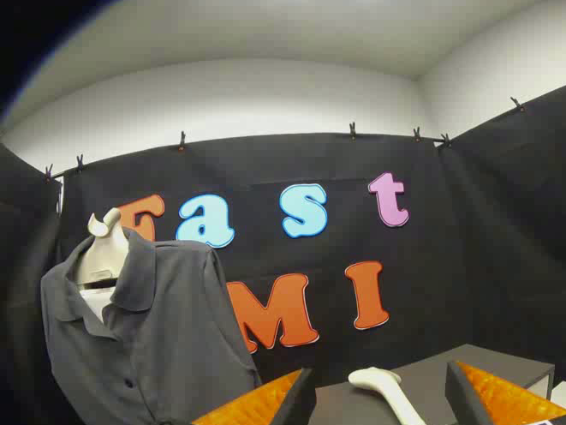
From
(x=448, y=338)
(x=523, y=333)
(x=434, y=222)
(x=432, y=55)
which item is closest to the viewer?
(x=523, y=333)

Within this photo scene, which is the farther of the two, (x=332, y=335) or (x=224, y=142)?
(x=224, y=142)

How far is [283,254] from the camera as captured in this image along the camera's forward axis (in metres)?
1.089

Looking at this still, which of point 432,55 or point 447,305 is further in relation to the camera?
point 432,55

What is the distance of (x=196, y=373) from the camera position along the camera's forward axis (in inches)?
14.30

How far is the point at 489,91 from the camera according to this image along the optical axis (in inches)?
50.67

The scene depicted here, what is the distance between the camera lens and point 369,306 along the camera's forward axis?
3.521 ft

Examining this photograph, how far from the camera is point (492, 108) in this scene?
127.3 cm

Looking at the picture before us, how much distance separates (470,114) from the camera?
1.463 metres

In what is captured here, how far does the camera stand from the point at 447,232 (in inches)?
49.29

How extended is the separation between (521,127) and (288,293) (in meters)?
1.387

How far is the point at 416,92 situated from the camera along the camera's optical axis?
197.2cm

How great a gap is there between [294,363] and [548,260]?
46.93 inches

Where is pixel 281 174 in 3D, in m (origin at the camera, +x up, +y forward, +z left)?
(0.193, 1.226, 0.015)

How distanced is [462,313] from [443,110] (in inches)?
66.32

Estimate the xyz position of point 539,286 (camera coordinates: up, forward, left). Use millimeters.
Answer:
(-337, 743, -1065)

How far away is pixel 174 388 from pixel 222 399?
87mm
